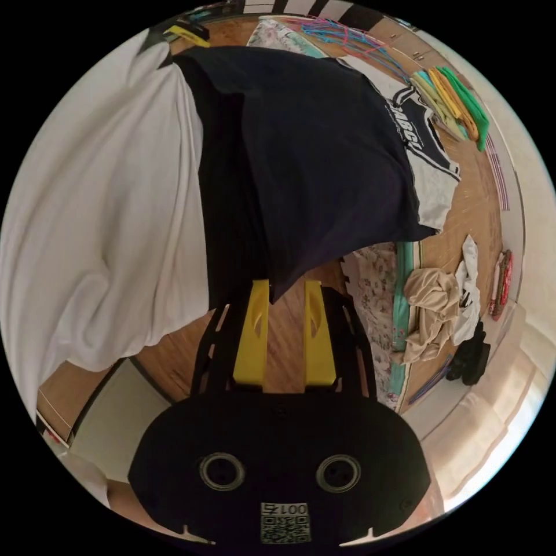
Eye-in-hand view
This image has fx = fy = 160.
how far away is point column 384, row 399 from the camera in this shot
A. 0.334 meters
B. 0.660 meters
B

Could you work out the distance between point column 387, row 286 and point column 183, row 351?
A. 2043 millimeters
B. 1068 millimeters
B

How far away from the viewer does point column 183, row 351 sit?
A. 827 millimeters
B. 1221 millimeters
A

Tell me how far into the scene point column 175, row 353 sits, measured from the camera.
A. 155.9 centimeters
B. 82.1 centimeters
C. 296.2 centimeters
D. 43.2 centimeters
B

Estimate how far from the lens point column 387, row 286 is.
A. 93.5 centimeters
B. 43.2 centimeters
B

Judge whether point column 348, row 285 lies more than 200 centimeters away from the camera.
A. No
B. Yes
A

